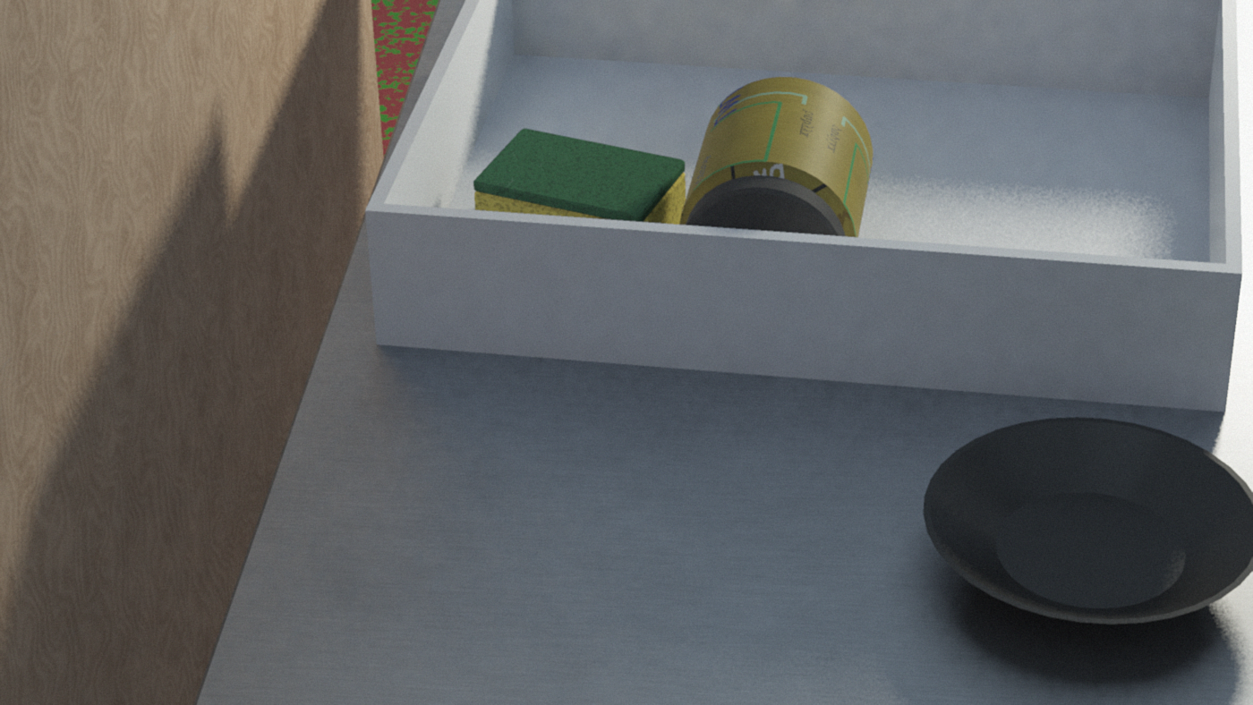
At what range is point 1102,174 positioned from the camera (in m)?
1.443

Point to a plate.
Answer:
[1092,520]

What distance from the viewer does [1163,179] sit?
1.437 m

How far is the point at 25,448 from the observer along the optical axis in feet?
3.880

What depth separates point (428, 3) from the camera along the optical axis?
2980 millimetres

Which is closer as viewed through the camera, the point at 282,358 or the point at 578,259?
the point at 578,259

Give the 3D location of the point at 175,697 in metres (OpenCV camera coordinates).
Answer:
(-0.236, 0.181, 1.452)

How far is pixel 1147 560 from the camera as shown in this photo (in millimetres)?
1175

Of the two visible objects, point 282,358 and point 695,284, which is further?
point 282,358

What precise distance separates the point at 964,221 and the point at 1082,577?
0.291 meters

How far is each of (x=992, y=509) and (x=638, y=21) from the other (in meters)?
0.450

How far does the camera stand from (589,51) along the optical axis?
1.557 meters

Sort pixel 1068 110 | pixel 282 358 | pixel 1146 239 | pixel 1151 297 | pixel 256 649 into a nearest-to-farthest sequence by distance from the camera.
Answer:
pixel 256 649, pixel 1151 297, pixel 1146 239, pixel 1068 110, pixel 282 358

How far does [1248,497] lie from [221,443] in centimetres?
60.0

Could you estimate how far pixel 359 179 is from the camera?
74.29 inches

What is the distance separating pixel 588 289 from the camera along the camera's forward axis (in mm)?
1292

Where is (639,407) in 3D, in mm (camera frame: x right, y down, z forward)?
(6, 25, 1282)

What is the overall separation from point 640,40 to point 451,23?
0.409 ft
